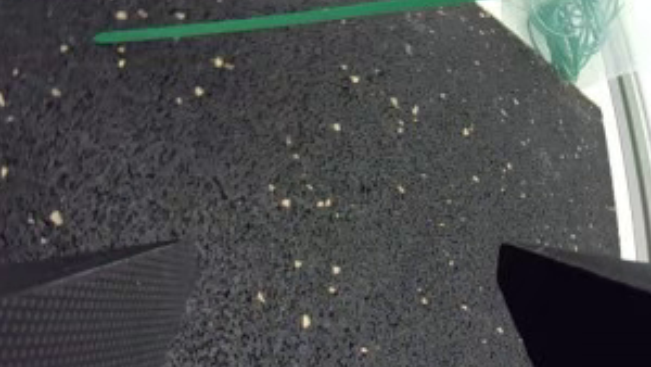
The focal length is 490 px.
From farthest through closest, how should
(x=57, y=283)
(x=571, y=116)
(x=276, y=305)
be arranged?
(x=571, y=116) → (x=276, y=305) → (x=57, y=283)

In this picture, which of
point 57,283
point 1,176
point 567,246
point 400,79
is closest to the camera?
point 57,283

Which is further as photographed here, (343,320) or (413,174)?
(413,174)

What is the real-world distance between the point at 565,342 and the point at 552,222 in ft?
1.125

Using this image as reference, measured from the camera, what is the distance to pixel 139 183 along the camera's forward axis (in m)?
0.208

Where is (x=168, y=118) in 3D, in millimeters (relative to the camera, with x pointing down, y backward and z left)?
(-30, -224, 75)

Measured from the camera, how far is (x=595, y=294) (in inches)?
2.55

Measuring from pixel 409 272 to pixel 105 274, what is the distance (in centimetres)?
22.7

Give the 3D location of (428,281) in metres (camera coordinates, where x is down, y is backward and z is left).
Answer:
(0.059, -0.285, -0.060)

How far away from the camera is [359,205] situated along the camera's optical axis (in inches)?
10.75

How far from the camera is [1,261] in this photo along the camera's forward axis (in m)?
0.164

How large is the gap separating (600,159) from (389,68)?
0.304 meters

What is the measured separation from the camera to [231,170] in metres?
0.236

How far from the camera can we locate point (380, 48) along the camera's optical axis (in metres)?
0.325

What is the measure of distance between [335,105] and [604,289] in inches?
9.22

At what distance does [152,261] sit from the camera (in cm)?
8.6

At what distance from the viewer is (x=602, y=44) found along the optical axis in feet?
1.485

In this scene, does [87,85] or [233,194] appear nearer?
[87,85]

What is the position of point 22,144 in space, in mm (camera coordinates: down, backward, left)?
(-13, -181, 129)

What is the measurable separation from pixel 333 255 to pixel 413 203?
7.1 cm

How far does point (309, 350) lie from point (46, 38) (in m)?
0.193

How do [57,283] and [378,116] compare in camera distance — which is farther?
[378,116]

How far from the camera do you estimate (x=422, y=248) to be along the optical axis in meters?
0.290
